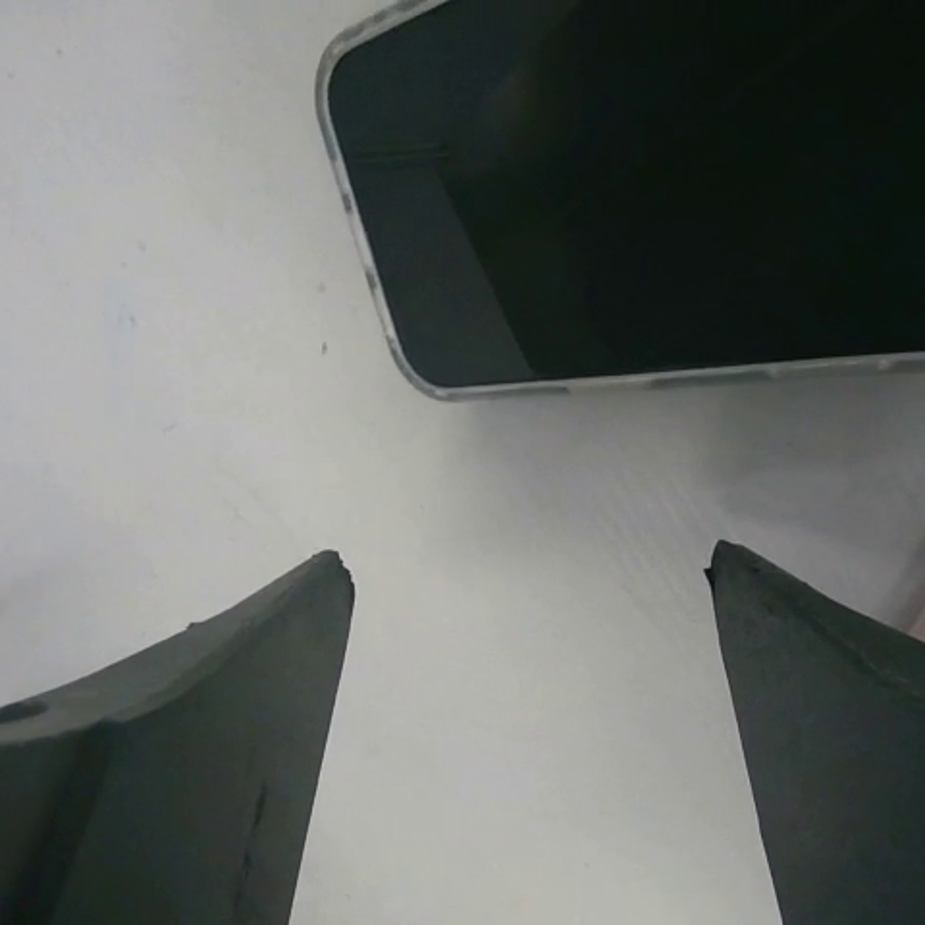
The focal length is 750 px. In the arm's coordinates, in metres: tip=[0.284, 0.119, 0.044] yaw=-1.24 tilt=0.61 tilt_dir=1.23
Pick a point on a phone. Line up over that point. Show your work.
Phone: pixel (748, 172)
Spot straight below the gripper: (598, 489)
Error right in the image ≈ 0.029 m
Error up in the image ≈ 0.072 m
Image right, in the arm's axes = (cos(yaw), sin(yaw)) = (cos(-1.24), sin(-1.24)) = (0.325, -0.946)
Image up, in the arm's axes = (-sin(yaw), cos(yaw)) = (0.946, 0.325)
Move = error right * image right + error up * image up = 0.029 * (0.325, -0.946) + 0.072 * (0.946, 0.325) = (0.078, -0.004) m
Goal = tip + move = (0.284, 0.119) + (0.078, -0.004) = (0.362, 0.115) m
Distance to move = sqrt(0.078^2 + (-0.004)^2) = 0.078 m
Lined up before the move (within 0.02 m)? 0.078 >= 0.02, so no
